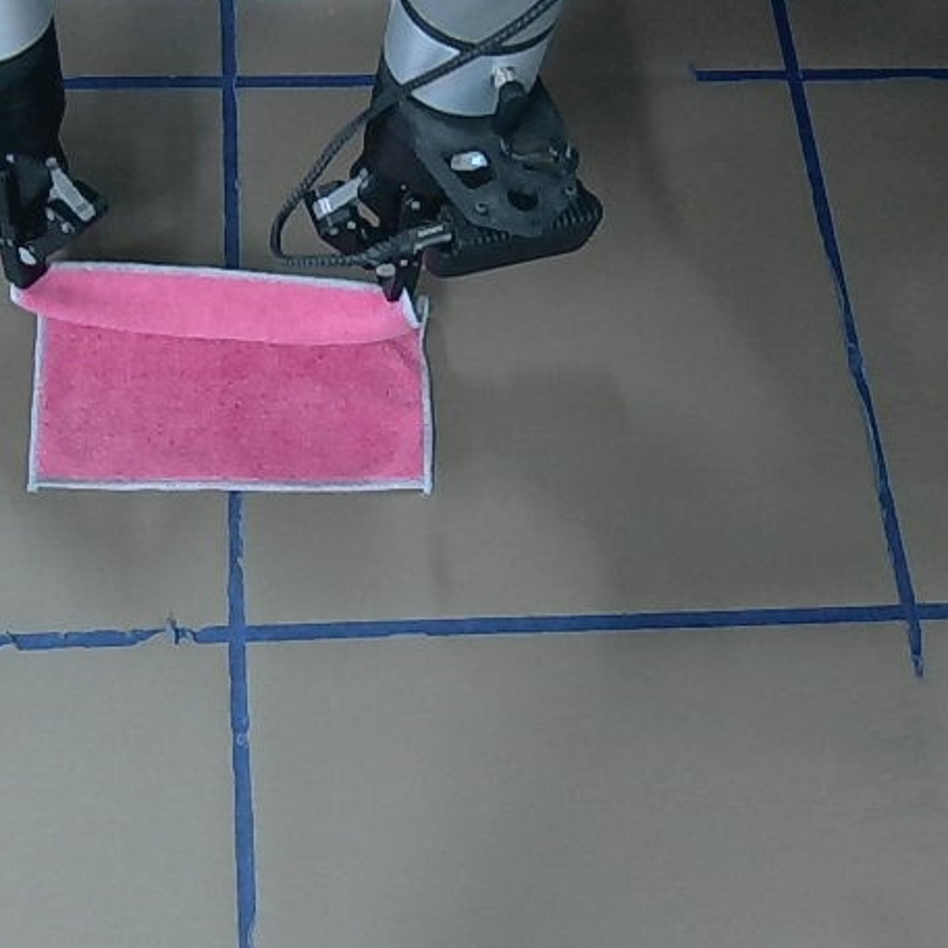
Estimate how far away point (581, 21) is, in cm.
103.5
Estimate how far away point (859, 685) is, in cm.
84.0
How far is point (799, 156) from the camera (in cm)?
98.8
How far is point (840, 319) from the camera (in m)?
0.935
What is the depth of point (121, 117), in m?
0.976
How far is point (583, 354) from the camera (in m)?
0.919
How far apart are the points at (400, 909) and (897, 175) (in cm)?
60.0
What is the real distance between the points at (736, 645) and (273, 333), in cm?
33.2
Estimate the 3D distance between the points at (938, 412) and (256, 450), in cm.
43.5
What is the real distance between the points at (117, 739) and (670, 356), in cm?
42.1
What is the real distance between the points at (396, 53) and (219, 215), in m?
0.299
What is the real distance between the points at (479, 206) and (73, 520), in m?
0.333
